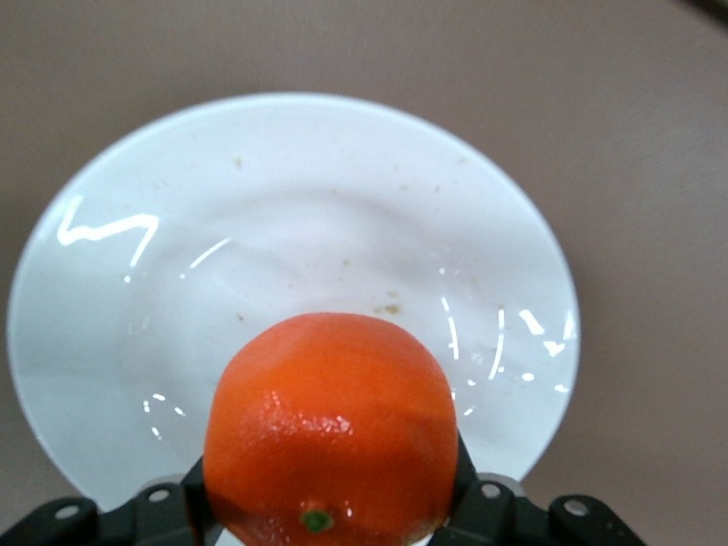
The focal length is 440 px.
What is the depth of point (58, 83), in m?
0.162
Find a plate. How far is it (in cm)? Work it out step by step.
Location: (243, 213)
Edges: (9, 314), (568, 273)
Size in the image = √((568 - 9)² + (314 - 273)²) = 561 px
Physical size ≈ 21.2 cm
Depth = focal length · physical size / size in the image = 440 · 21.2 / 561 = 16.6 cm
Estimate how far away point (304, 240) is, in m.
0.185
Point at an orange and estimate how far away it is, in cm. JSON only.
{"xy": [332, 438], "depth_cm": 11.5}
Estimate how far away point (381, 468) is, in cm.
11.5
